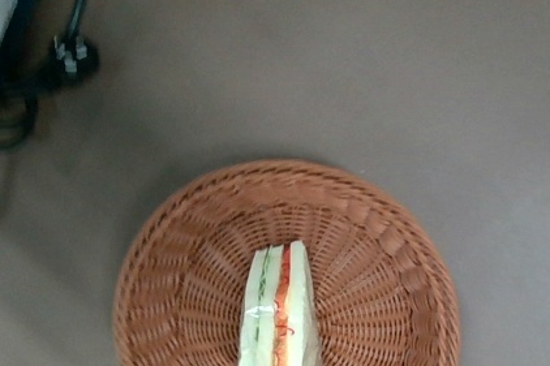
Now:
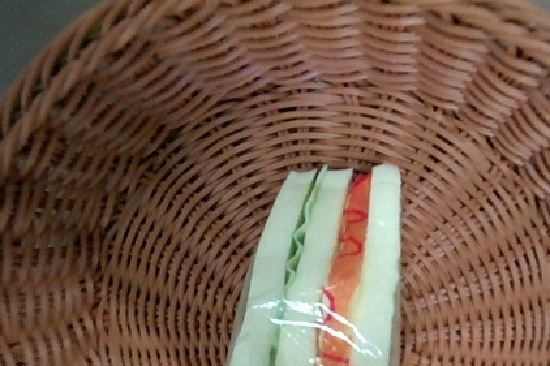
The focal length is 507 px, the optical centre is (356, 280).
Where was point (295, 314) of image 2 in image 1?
[263, 312]
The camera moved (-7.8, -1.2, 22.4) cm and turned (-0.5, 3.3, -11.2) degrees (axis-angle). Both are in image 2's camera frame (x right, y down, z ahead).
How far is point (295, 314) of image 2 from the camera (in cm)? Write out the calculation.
Same point in image 1: (263, 312)
Lens distortion: small
Without the rotation = (263, 312) rotated by (0.5, -3.3, 11.2) degrees = (229, 286)
Parallax in x = 229 - 295 = -66 px
Pixels from centre = 229 - 356 = -127 px
Depth = (focal length × move right - pixels from centre × move ahead) / parallax = (507 × (-7.8) - (-127) × 22.4) / (-66) = (-3954.6 - (-2844.8)) / (-66) = -1109.8 / (-66) = 16.8 cm
